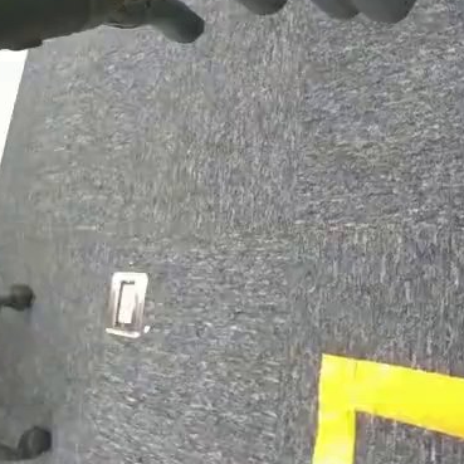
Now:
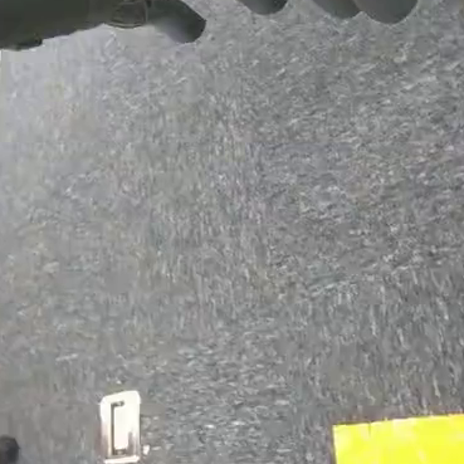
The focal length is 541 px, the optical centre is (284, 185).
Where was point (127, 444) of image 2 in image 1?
[130, 320]
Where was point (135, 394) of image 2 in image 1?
[144, 277]
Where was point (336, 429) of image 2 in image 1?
[325, 357]
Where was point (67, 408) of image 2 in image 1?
[81, 273]
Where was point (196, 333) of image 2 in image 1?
[211, 237]
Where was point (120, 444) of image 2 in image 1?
[123, 318]
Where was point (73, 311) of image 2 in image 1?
[99, 186]
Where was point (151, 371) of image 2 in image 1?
[162, 260]
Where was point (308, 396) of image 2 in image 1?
[305, 321]
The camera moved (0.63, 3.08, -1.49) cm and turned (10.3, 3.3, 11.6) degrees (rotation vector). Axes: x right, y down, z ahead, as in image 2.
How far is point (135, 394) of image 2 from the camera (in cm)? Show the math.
Match in image 1: (144, 277)
Lens distortion: small
Corrected for the turn = (144, 277) rotated by (-10.3, -3.3, -11.6) degrees = (135, 415)
Parallax in y = 415 - 394 = 21 px
Pixels from centre = 415 - 185 = 230 px
Depth = (focal length × move down - pixels from centre × move ahead) / parallax = (541 × 3.08 - 230 × (-1.49)) / 21 = (1666.28 - (-342.7)) / 21 = 2008.98 / 21 = 95.7 cm
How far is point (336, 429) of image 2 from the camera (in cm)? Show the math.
Match in image 1: (325, 357)
Lens distortion: small
Corrected for the turn = (325, 357) rotated by (-10.3, -3.3, -11.6) degrees = (342, 460)
Parallax in y = 460 - 429 = 31 px
Pixels from centre = 460 - 185 = 275 px
Depth = (focal length × move down - pixels from centre × move ahead) / parallax = (541 × 3.08 - 275 × (-1.49)) / 31 = (1666.28 - (-409.75)) / 31 = 2076.03 / 31 = 67.0 cm
